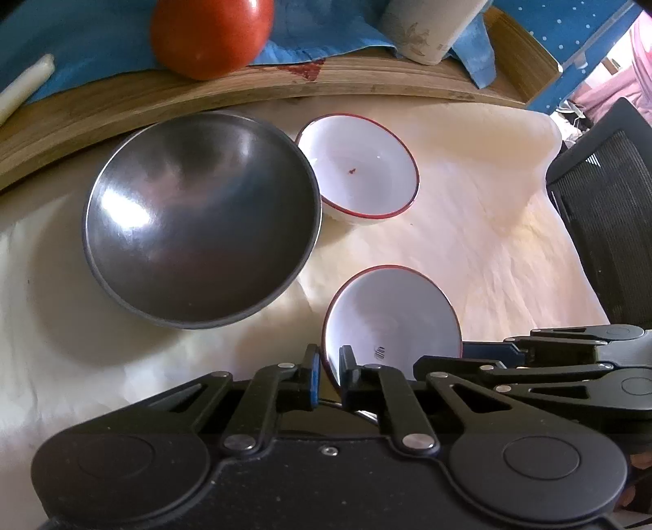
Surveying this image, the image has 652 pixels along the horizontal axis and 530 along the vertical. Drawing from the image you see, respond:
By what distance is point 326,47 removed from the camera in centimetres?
16.6

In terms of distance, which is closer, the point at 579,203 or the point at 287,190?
the point at 287,190

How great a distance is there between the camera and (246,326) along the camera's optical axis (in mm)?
170

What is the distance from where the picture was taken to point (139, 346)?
0.479ft

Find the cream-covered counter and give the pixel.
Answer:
[489, 228]

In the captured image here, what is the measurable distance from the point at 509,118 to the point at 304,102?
214 millimetres

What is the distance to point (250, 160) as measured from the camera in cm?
15.8

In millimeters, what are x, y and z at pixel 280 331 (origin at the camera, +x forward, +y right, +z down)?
(175, -29, 31)

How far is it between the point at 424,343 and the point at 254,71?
0.197 m

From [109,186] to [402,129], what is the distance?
9.04 inches

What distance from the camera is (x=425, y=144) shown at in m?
0.254

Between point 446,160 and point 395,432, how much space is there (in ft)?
0.887

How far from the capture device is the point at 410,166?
0.205m

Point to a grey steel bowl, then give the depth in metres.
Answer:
(202, 220), 0.160 metres

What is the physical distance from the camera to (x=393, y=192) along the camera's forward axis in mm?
214

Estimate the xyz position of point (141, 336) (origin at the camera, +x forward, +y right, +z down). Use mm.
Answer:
(148, -108, 33)

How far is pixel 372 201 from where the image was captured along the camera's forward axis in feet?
0.731

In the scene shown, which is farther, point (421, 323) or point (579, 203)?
point (579, 203)

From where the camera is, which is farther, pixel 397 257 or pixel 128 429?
pixel 397 257
